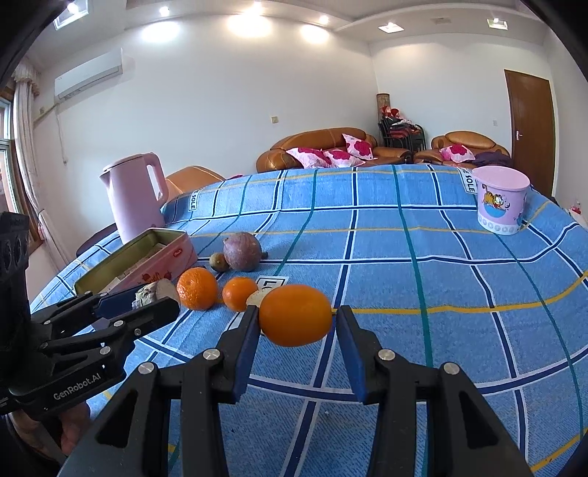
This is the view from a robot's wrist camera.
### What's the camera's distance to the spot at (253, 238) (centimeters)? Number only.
26.8

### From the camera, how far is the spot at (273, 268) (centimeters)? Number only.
27.4

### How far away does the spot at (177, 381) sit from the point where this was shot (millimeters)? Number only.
60

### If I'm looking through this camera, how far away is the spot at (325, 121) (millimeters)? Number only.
2948

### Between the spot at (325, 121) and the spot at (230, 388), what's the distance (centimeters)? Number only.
354.5

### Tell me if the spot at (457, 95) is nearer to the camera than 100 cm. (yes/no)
No.

